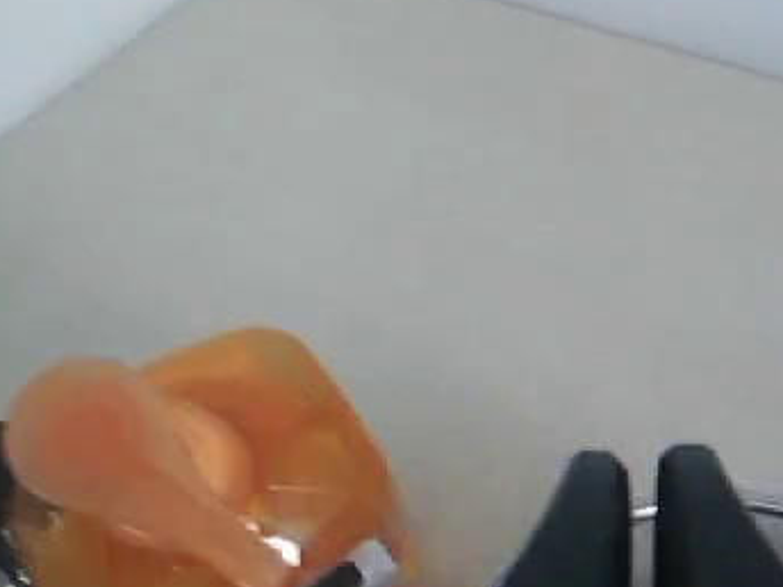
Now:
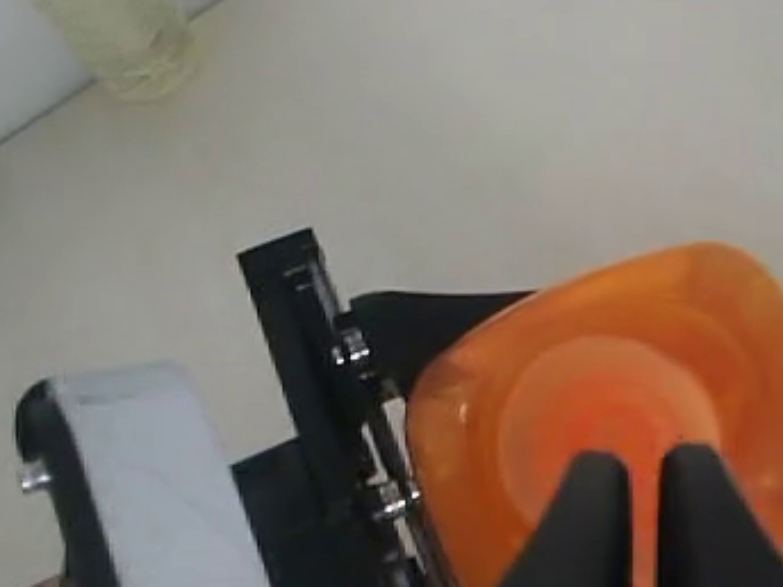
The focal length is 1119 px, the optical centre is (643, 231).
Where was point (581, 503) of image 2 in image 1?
on the gripper
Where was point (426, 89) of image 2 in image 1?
[79, 289]
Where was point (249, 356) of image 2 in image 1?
out of view
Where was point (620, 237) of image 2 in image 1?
hidden
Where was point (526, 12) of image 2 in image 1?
[171, 204]
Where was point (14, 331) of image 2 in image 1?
out of view
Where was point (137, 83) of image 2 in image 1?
out of view
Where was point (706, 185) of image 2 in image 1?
[345, 320]
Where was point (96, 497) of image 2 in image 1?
out of view
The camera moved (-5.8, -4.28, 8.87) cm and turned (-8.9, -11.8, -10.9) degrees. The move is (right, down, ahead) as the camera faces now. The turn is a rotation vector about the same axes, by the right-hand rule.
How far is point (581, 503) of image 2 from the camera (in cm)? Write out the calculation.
Same point in image 1: it moves with the camera, so can't triangulate
Depth by eye ≈ 10.1 cm
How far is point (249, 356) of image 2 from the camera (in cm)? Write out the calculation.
Same point in image 1: out of view, so can't triangulate
Depth by eye ≈ 51.9 cm
